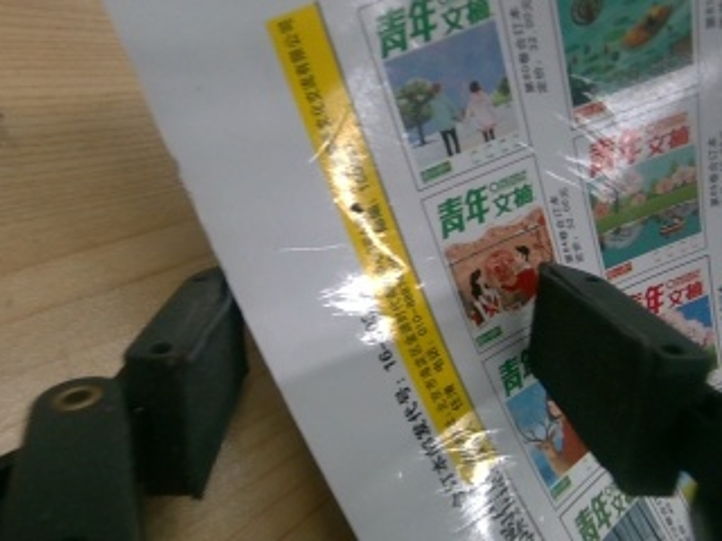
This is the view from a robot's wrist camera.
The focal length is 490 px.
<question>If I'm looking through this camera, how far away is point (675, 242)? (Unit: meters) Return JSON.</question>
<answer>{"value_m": 0.131}</answer>
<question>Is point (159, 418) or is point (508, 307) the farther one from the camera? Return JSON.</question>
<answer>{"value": "point (508, 307)"}</answer>
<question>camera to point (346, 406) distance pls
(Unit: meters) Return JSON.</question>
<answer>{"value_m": 0.099}</answer>
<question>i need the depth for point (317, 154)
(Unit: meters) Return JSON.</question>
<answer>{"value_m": 0.098}</answer>
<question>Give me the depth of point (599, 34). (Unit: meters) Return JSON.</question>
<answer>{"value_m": 0.115}</answer>
